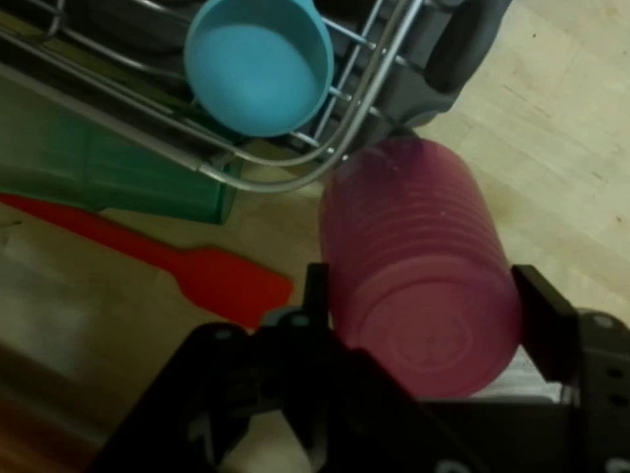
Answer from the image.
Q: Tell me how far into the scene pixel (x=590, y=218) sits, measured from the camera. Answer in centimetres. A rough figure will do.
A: 32 cm
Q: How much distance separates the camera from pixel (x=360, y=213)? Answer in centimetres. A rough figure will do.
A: 16 cm
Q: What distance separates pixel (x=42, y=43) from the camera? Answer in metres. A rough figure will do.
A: 0.27 m
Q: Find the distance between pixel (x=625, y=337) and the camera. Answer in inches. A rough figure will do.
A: 5 in
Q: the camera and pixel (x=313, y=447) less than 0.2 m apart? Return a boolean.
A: true
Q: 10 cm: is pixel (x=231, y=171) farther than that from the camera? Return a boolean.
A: true
